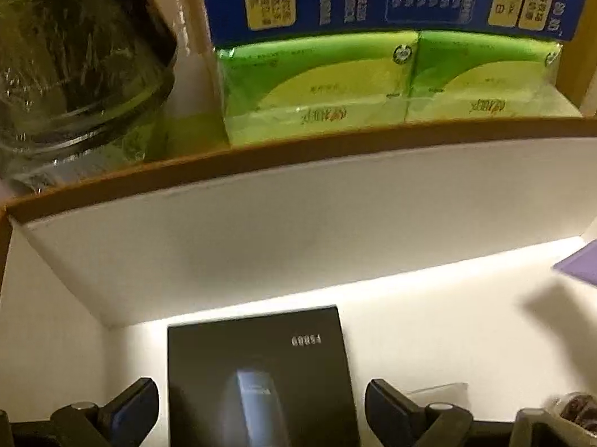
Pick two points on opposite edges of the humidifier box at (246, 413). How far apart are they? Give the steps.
Real size ≈ 7.7 cm
Opposite edges: (170, 422), (353, 401)
Apparent size = √((353 − 170)² + (422 − 401)²) = 184 px
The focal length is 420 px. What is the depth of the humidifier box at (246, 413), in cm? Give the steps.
Distance from the camera = focal length × real size ÷ apparent size = 420 × 7.7 ÷ 184 = 17.6 cm
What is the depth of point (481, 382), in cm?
20.9
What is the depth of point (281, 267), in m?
0.213
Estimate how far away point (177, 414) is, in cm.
17.0
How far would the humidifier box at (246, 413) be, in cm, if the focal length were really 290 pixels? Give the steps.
Distance from the camera = focal length × real size ÷ apparent size = 290 × 7.7 ÷ 184 = 12.1 cm
